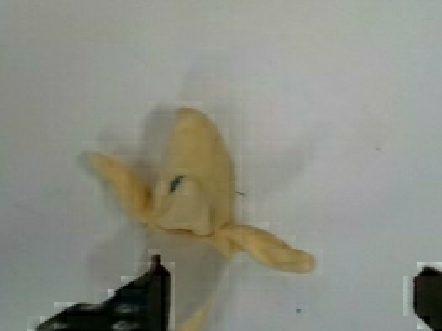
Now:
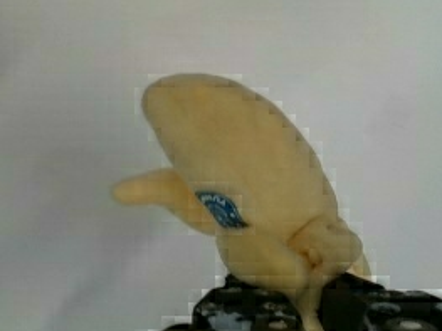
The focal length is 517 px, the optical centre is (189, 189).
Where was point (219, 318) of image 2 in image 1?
on the gripper
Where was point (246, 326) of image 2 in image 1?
on the gripper
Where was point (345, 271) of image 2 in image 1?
on the gripper
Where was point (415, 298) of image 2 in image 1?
on the gripper
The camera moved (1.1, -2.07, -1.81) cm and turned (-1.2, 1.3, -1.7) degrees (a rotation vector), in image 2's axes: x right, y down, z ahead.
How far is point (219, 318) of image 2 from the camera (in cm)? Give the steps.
Same point in image 1: it moves with the camera, so can't triangulate
Depth by eye ≈ 11.8 cm
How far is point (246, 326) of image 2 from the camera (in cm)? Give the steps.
Same point in image 1: it moves with the camera, so can't triangulate
Depth by eye ≈ 11.3 cm
